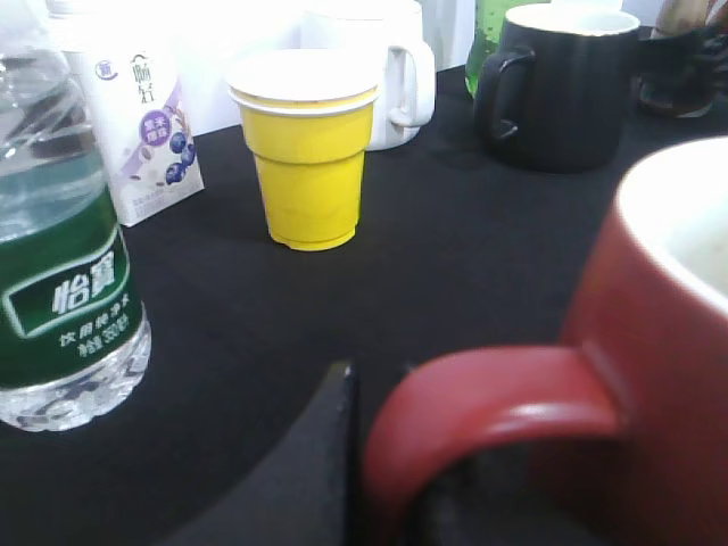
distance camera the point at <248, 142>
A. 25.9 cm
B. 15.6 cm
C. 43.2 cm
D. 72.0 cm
A
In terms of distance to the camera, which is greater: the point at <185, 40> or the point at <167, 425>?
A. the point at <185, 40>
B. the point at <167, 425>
A
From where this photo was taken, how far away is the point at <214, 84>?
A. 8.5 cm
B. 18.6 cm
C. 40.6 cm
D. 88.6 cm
C
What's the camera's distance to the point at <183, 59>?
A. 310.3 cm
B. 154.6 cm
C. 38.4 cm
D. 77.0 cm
C
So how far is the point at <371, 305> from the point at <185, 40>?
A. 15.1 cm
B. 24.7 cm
B
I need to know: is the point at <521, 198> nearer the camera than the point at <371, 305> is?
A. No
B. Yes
A
